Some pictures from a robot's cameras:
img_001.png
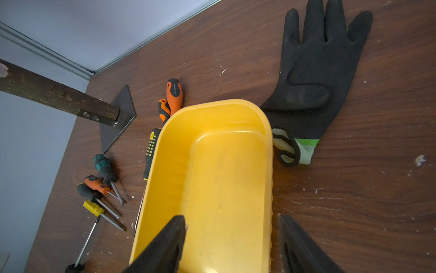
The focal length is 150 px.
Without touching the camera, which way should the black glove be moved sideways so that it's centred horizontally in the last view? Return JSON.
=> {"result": "left"}
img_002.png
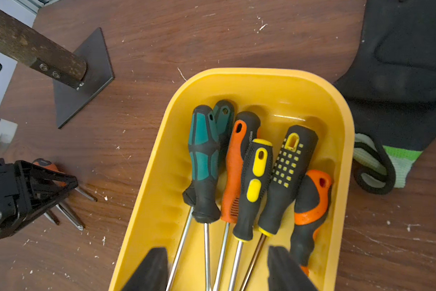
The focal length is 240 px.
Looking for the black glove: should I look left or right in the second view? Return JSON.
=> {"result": "right"}
